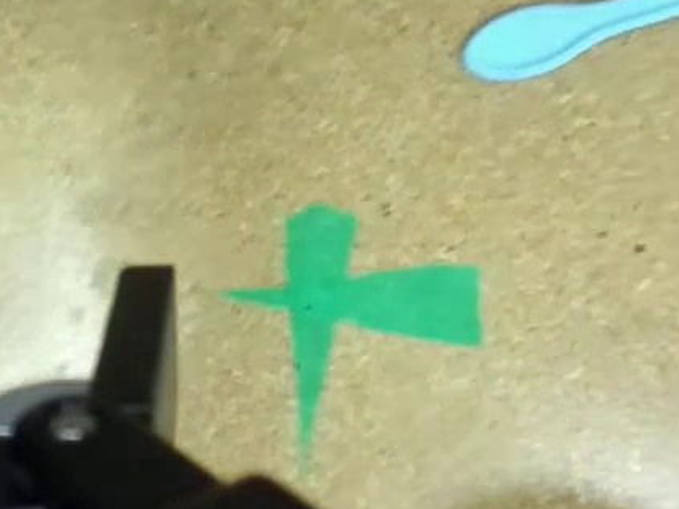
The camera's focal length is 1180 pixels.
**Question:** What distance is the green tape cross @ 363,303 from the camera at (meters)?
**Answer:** About 0.340 m.

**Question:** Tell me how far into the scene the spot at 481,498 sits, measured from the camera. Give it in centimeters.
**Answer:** About 34.8 cm.

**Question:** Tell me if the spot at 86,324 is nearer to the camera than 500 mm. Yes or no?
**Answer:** Yes.

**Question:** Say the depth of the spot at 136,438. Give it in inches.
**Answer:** About 4.5 in.

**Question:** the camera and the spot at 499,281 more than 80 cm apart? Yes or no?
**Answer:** No.

